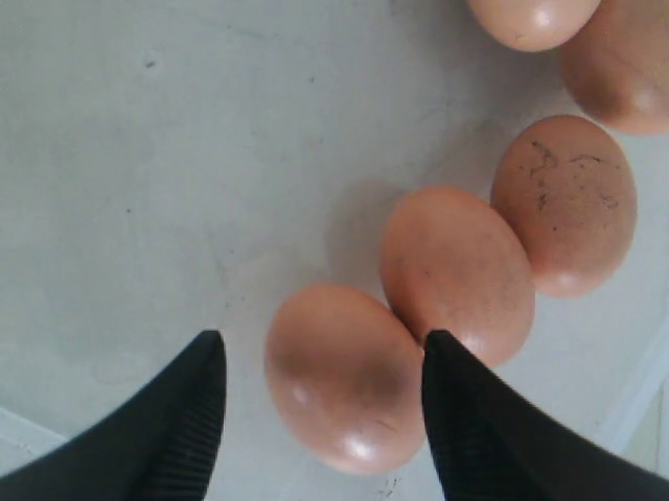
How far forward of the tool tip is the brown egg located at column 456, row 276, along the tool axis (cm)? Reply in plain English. In the pointing direction, the distance still to close between the jaws and the brown egg located at column 456, row 276 is 2.3 centimeters.
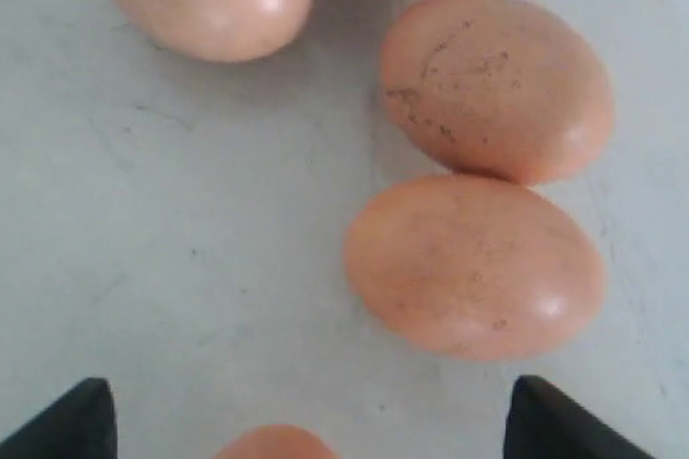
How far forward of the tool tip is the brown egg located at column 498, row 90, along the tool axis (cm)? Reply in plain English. In the pointing direction, the distance still to close between the jaws and the brown egg located at column 498, row 90 is 4.3 centimeters.
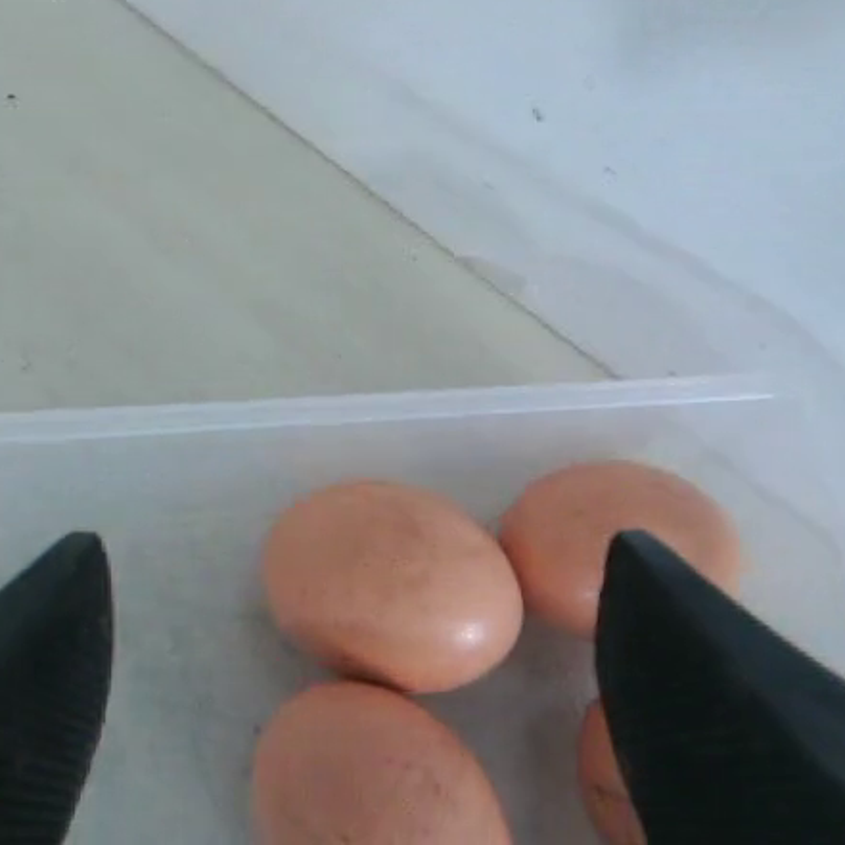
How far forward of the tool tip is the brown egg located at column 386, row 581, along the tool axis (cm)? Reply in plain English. In the pointing direction, the distance still to close between the jaws and the brown egg located at column 386, row 581 is 6.1 centimeters.
